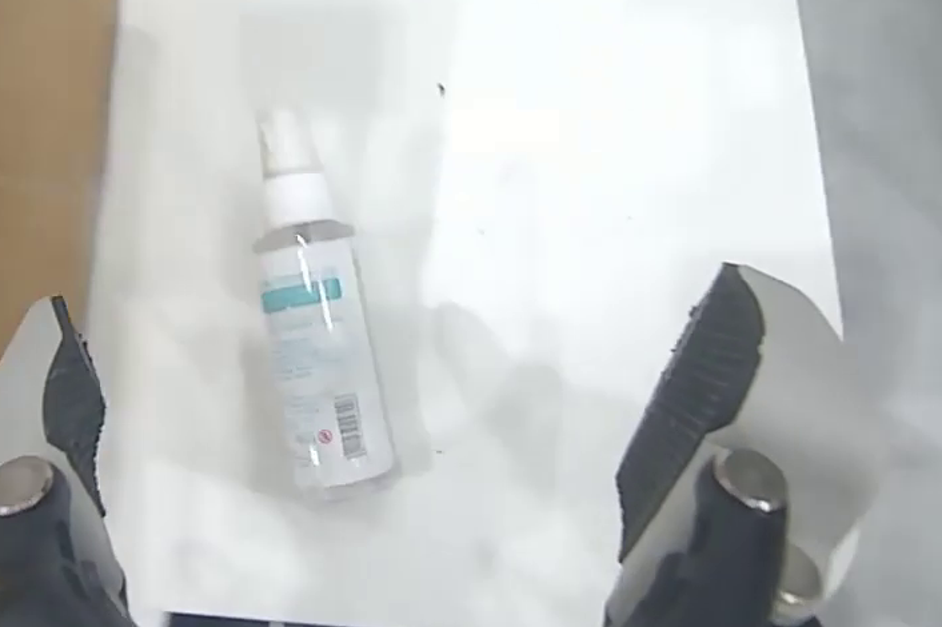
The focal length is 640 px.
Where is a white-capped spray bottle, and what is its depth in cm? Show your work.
Position in the image: (311, 294)
Edge pixels: (278, 110), (348, 491)
Apparent span = sqrt((348 - 278)^2 + (491 - 110)^2) = 387 px
Real span: about 15.1 cm
Depth = focal length * real span / apparent span = 640 * 15.1 / 387 = 25.0 cm
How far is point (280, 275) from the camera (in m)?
0.23
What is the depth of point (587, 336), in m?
0.22
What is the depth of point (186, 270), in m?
0.28
